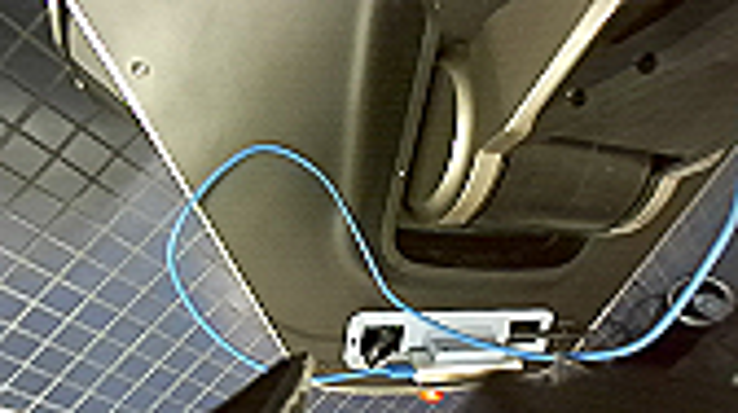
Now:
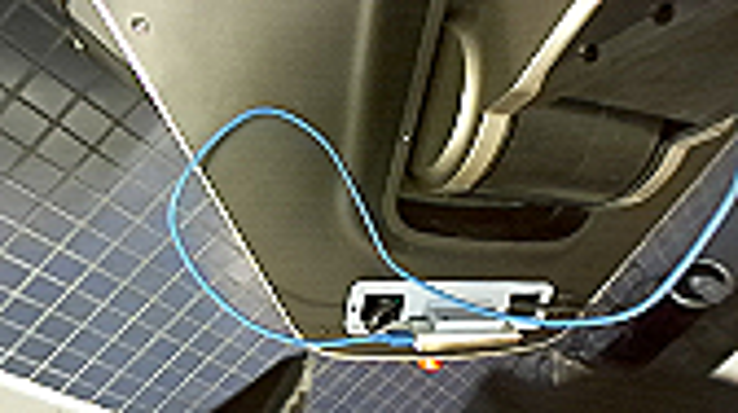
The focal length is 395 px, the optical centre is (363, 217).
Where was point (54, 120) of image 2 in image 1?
[54, 152]
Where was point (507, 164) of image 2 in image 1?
[502, 198]
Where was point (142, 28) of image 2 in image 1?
[142, 71]
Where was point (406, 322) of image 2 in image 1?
[406, 353]
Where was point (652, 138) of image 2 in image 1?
[643, 171]
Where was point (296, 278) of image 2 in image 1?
[294, 312]
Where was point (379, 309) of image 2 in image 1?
[380, 340]
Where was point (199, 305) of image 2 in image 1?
[196, 335]
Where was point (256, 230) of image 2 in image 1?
[252, 261]
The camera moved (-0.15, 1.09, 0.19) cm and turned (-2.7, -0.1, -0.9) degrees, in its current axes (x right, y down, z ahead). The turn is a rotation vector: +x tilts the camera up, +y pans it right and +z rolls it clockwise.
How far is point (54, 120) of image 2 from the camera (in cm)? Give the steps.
Match in image 1: (54, 152)
Lens distortion: small
With the camera's turn undone = (54, 152) rotated by (2.7, 0.1, 0.9) degrees = (53, 128)
Parallax in y = 128 - 120 = 8 px, too small to triangulate
Estimated depth ≈ 52.0 cm
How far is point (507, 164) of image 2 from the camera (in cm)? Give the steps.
Match in image 1: (502, 198)
Lens distortion: small
With the camera's turn undone = (502, 198) rotated by (2.7, 0.1, 0.9) degrees = (504, 181)
Parallax in y = 181 - 164 = 17 px
Pixels from centre = 181 - 217 = -36 px
Depth = (focal length * move down - pixels from centre * move ahead) / parallax = (395 * 1.09 - (-36) * 0.19) / 17 = (430.55 - (-6.84)) / 17 = 437.39 / 17 = 25.7 cm
